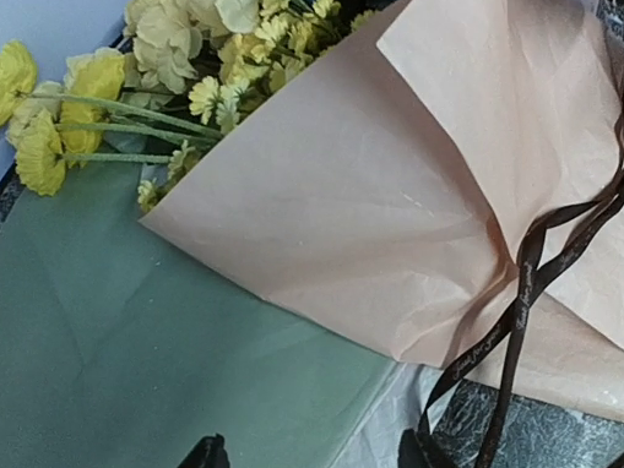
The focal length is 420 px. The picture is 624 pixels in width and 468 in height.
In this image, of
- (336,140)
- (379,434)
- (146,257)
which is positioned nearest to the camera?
(336,140)

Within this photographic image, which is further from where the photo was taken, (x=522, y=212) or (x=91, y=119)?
(x=91, y=119)

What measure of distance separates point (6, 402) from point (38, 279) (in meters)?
0.085

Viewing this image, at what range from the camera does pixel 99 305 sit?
0.217m

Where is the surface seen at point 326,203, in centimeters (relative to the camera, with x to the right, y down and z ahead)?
(0.6, -1.2, 17.0)

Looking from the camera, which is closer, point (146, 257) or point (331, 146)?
point (331, 146)

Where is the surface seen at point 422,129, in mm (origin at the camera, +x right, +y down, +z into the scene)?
(41, -39, 150)

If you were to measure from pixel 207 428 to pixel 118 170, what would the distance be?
162mm

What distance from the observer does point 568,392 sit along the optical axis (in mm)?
170

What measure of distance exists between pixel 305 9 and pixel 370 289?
140 millimetres

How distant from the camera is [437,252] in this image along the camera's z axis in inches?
6.94

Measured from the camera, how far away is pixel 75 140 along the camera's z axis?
23.1 centimetres

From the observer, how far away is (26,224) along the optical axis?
0.790ft

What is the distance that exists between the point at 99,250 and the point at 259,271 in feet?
0.358

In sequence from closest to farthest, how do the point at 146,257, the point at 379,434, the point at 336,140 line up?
the point at 336,140 < the point at 379,434 < the point at 146,257

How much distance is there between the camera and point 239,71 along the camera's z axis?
183 mm

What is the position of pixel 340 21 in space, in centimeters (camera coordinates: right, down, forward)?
(1.5, -10.7, 19.4)

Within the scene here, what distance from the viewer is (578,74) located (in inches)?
7.52

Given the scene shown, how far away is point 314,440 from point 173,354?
83 mm

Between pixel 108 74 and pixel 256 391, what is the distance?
20.4 cm

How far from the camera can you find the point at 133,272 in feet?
0.723

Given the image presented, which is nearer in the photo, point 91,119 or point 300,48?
point 300,48

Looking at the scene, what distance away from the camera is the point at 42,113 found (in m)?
0.213
